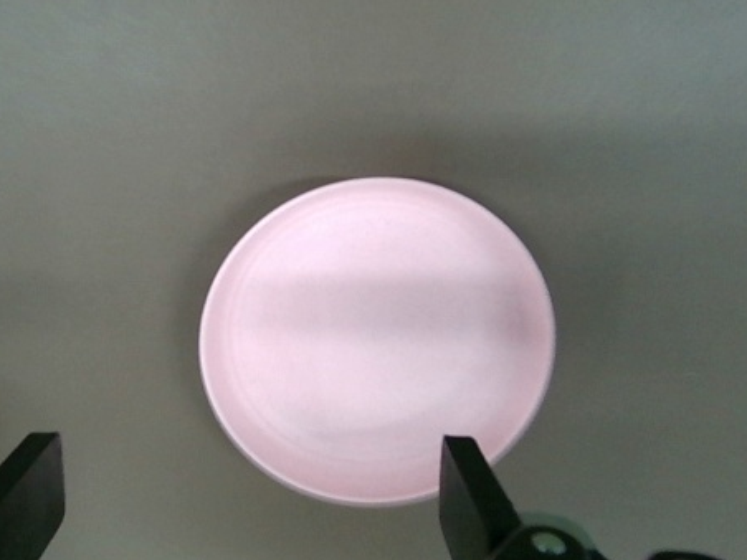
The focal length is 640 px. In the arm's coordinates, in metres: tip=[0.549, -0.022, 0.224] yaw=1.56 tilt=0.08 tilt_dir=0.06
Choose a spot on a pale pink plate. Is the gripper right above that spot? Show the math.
Pale pink plate: at (380, 336)
Where the gripper would land: (271, 279)
Error right in the picture ~ 0.064 m
Error up in the picture ~ -0.037 m
Picture right, in the arm's axes = (cos(yaw), sin(yaw)) = (cos(1.56), sin(1.56)) = (0.011, 1.000)
Picture up, in the arm's axes = (-sin(yaw), cos(yaw)) = (-1.000, 0.011)
Move = error right * picture right + error up * picture up = 0.064 * (0.011, 1.000) + (-0.037) * (-1.000, 0.011) = (0.038, 0.064) m
Goal = tip + move = (0.549, -0.022) + (0.038, 0.064) = (0.587, 0.042) m
Distance to move = sqrt(0.038**2 + 0.064**2) = 0.074 m
Lined up (within 0.02 m)? 0.074 >= 0.02, so no
